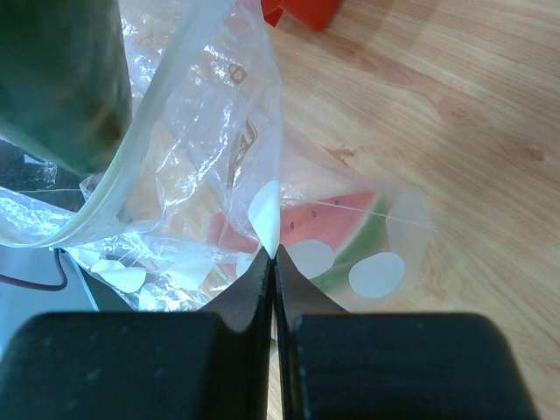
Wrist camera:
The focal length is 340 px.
Q: Along the viewing direction, how far away is the point at (343, 119)? Answer in a sentence.
A: The point at (343, 119) is at a depth of 24.2 cm.
Q: How long would a straight line from the point at (336, 112) to the point at (448, 290) be? Answer in a sentence.
A: The distance of the point at (336, 112) from the point at (448, 290) is about 14.0 cm.
Q: Which is further off, the point at (448, 290) or the point at (336, 112)? Answer in a sentence.
A: Comparing the point at (448, 290) with the point at (336, 112), the object at greater depth is the point at (336, 112).
Q: How far back from the lens is the point at (416, 247)? Answer in a sentence.
A: The distance from the camera to the point at (416, 247) is 20.6 cm.
